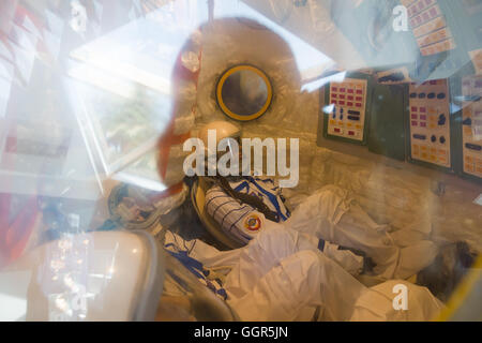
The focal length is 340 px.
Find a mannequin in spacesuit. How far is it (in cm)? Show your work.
Pixel: (317, 223)
Endpoints: (214, 184), (428, 264)
Span in pixels = √((428 − 214)² + (264 − 184)²) = 228 px
Physical span ≈ 99.3 cm
Distance from the camera = focal length × physical span ÷ span in pixels = 340 × 99.3 ÷ 228 = 148.1 cm
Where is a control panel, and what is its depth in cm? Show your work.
Pixel: (431, 122)
Endpoints: (427, 81), (433, 164)
Span in pixels = √((433 − 427)² + (164 − 81)²) = 83 px
Physical span ≈ 32.9 cm
Distance from the camera = focal length × physical span ÷ span in pixels = 340 × 32.9 ÷ 83 = 134.8 cm
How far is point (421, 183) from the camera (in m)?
1.440
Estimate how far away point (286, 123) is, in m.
2.002
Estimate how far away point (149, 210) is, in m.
1.489
